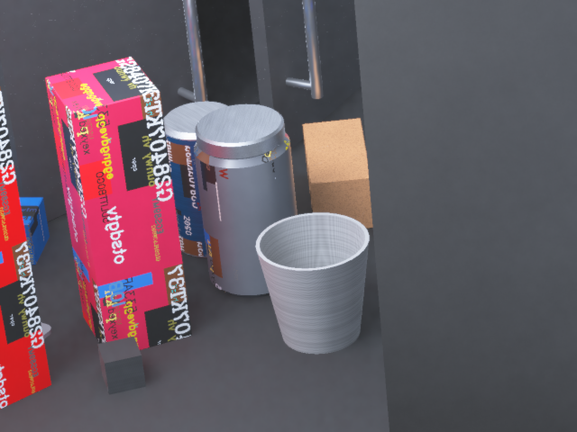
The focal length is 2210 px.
How far into the scene is the spot at pixel [539, 165], counting from the camera (meters)?

1.40

How far into the scene is the spot at pixel [124, 160], counting from the camera (meters)?

1.69

How far into the scene is the box at pixel [338, 169], counting from the camera (meters)?

1.90

How far into the scene is the spot at pixel [283, 101], counting from the camera (meters)?

2.02

